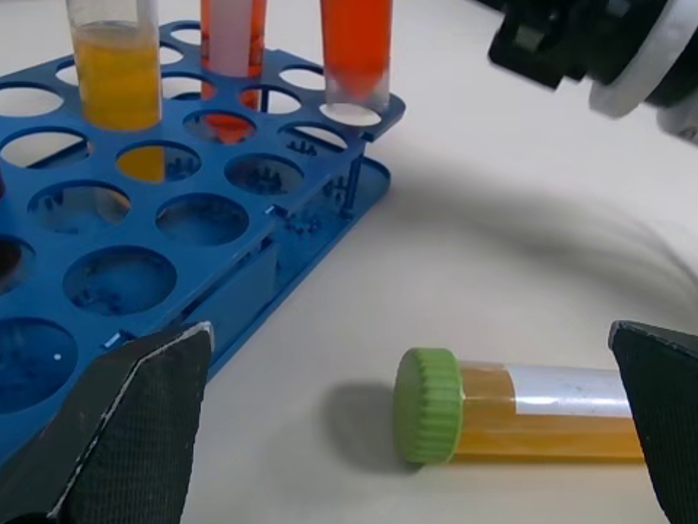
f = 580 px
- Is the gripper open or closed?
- Open
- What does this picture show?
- A robot gripper's two dark fingers are near a tube of amber liquid with a green cap lying on a white surface, beside a blue rack holding tubes of yellow and red-orange liquid.
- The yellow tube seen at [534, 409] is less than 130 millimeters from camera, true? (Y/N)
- N.
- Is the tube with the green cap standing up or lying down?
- Lying on its side
